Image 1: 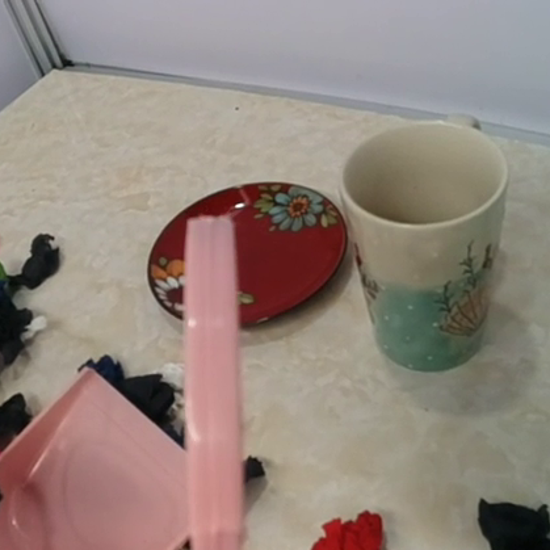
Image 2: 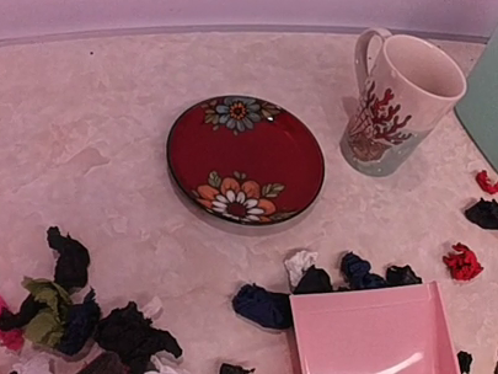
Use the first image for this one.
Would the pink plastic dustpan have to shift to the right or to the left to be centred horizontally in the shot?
Right.
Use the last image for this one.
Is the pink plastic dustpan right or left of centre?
Right.
